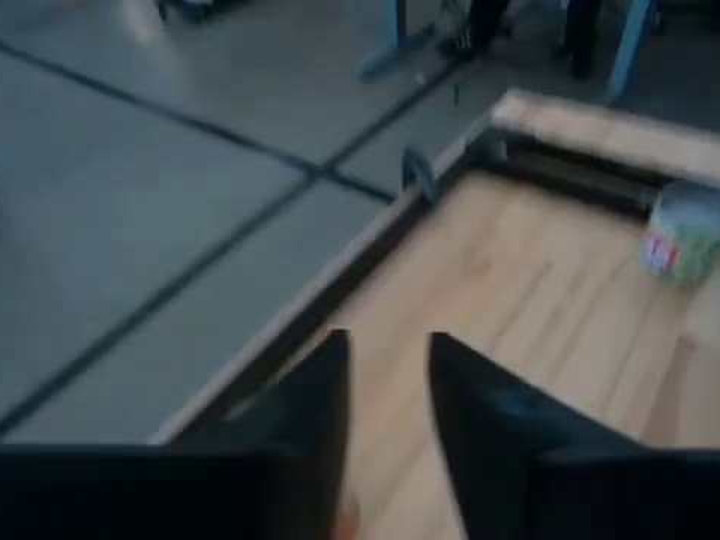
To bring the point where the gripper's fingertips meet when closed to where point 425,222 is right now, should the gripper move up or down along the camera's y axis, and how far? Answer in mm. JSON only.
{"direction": "up", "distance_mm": 69}

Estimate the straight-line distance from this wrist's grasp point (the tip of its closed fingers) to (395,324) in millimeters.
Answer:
311

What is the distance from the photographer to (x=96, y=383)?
1458 mm

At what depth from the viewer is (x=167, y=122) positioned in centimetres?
254.8

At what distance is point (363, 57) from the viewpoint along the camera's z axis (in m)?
2.826

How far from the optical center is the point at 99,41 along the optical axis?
3.452 metres

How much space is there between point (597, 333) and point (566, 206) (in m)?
0.161

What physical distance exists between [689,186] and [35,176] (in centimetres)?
266.3

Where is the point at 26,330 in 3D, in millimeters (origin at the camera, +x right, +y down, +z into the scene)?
(-1142, 208, 1631)

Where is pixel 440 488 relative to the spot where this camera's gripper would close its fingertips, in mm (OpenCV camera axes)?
(44, 125, 211)

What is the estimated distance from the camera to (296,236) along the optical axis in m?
1.835

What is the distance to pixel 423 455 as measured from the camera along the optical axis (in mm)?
337

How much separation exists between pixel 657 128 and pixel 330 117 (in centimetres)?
199.1

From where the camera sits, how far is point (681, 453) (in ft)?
0.125

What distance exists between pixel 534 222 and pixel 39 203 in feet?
7.646

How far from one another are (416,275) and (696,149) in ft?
1.168

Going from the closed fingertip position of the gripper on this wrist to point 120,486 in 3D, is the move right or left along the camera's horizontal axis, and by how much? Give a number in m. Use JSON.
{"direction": "left", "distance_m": 0.026}

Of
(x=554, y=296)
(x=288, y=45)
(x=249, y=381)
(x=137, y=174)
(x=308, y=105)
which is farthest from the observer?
(x=288, y=45)

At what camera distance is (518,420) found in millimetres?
66

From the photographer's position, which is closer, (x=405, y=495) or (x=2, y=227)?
(x=405, y=495)

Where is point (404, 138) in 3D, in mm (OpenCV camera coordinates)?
(200, -596, 2212)

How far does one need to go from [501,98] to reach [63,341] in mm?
2123

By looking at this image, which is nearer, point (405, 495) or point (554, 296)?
point (405, 495)

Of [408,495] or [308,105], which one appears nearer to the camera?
[408,495]

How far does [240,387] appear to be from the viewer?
1.234 feet

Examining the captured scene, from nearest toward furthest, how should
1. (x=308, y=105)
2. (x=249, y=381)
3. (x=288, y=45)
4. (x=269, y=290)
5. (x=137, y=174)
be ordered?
(x=249, y=381)
(x=269, y=290)
(x=137, y=174)
(x=308, y=105)
(x=288, y=45)

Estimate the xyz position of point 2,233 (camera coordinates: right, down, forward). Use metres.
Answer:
(-1.514, -0.156, 2.017)
